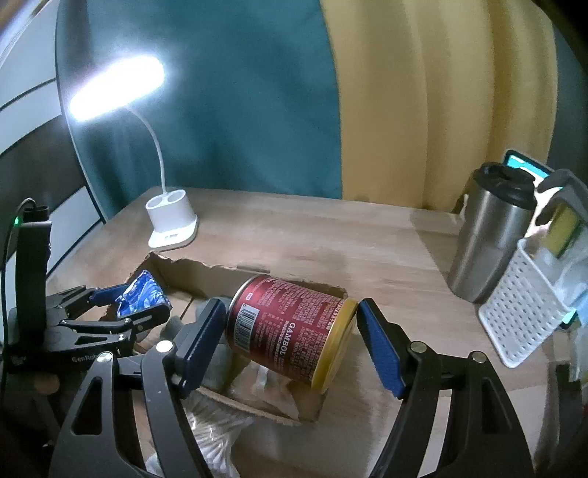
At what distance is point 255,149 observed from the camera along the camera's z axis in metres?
0.434

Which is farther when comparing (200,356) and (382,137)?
(382,137)

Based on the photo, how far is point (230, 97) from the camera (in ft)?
1.187

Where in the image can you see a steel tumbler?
(489, 235)

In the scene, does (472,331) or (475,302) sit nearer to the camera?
(472,331)

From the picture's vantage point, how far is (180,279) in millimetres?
280

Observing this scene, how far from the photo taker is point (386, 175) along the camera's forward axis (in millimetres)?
373

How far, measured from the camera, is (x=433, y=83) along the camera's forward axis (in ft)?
0.751

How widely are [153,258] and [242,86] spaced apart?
33.1 centimetres

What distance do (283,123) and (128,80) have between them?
28.1cm

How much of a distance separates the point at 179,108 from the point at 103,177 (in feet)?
1.086

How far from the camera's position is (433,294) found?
0.248 meters

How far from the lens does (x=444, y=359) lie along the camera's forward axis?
0.210 ft

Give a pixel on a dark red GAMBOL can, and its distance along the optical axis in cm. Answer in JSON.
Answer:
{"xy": [290, 327], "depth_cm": 10.4}

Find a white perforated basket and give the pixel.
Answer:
(526,298)

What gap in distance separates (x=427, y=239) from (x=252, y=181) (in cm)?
38.2

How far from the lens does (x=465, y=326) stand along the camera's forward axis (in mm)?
200

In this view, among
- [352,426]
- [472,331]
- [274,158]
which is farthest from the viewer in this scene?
[274,158]

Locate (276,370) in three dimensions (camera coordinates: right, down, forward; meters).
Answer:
(-0.007, 0.069, 0.109)

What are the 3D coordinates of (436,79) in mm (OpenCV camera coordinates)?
(223, -249, 224)
